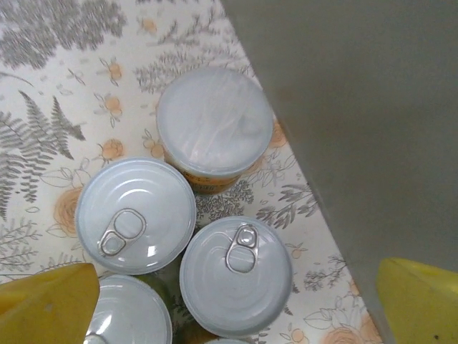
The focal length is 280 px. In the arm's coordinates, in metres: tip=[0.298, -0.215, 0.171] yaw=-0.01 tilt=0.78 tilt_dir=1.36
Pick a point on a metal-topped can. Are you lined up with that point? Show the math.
Metal-topped can: at (236, 269)
Where the gripper would land if lowered vertically: (209, 269)
Gap right in the image ≈ 0.017 m
Gap up in the image ≈ 0.000 m
Image right, in the arm's axes = (cos(yaw), sin(yaw)) = (cos(-0.01), sin(-0.01)) = (1.000, -0.010)
Image up, in the arm's axes = (-sin(yaw), cos(yaw)) = (0.010, 1.000)
Move = gap right × image right + gap up × image up = 0.017 × (1.000, -0.010) + 0.000 × (0.010, 1.000) = (0.017, 0.000) m
New position = tip + move = (0.298, -0.215) + (0.017, 0.000) = (0.315, -0.215) m
Distance to move = √(0.017² + 0.000²) = 0.017 m
Lined up (within 0.02 m)? 0.017 < 0.02, so yes
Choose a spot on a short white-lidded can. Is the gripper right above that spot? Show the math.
Short white-lidded can: at (215, 115)
Where the gripper would land if lowered vertically: (209, 269)
Gap right in the image ≈ -0.001 m
Gap up in the image ≈ 0.093 m
Image right, in the arm's axes = (cos(yaw), sin(yaw)) = (cos(-0.01), sin(-0.01)) = (1.000, -0.010)
Image up, in the arm's axes = (-sin(yaw), cos(yaw)) = (0.010, 1.000)
Move = gap right × image right + gap up × image up = -0.001 × (1.000, -0.010) + 0.093 × (0.010, 1.000) = (0.000, 0.093) m
New position = tip + move = (0.298, -0.215) + (0.000, 0.093) = (0.298, -0.122) m
Distance to move = √(0.000² + 0.093²) = 0.093 m
Lined up (within 0.02 m)? 0.093 ≥ 0.02, so no
